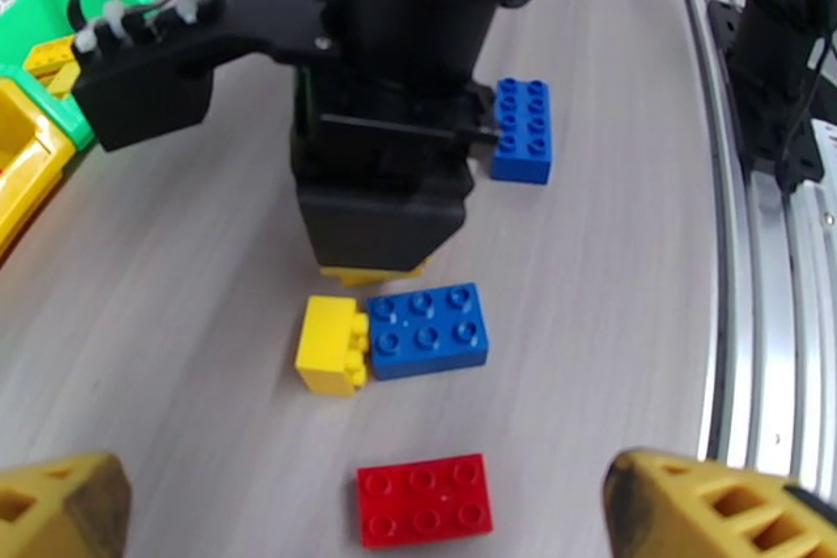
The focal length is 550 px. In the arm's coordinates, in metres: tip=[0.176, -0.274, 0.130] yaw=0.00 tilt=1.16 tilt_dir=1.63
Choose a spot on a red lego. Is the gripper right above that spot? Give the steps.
Red lego: at (424, 501)
Spot straight below the gripper: (402, 542)
Gap right in the picture ≈ 0.008 m
Gap up in the picture ≈ 0.016 m
Picture right, in the arm's axes = (cos(yaw), sin(yaw)) = (cos(0.00), sin(0.00)) = (1.000, 0.000)
Picture up, in the arm's axes = (-sin(yaw), cos(yaw)) = (0.000, 1.000)
Move = gap right × picture right + gap up × picture up = 0.008 × (1.000, 0.000) + 0.016 × (0.000, 1.000) = (0.008, 0.016) m
Target = tip + move = (0.176, -0.274) + (0.008, 0.016) = (0.184, -0.258) m
Length of the move = √(0.008² + 0.016²) = 0.018 m
Lined up (within 0.02 m)? 0.018 < 0.02, so yes
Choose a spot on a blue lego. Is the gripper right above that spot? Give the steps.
Blue lego: at (427, 329)
Spot straight below the gripper: (402, 542)
Gap right in the picture ≈ 0.013 m
Gap up in the picture ≈ 0.085 m
Picture right, in the arm's axes = (cos(yaw), sin(yaw)) = (cos(0.00), sin(0.00)) = (1.000, 0.000)
Picture up, in the arm's axes = (-sin(yaw), cos(yaw)) = (0.000, 1.000)
Move = gap right × picture right + gap up × picture up = 0.013 × (1.000, 0.000) + 0.085 × (0.000, 1.000) = (0.013, 0.085) m
Target = tip + move = (0.176, -0.274) + (0.013, 0.085) = (0.189, -0.189) m
Length of the move = √(0.013² + 0.085²) = 0.086 m
Lined up (within 0.02 m)? 0.086 ≥ 0.02, so no
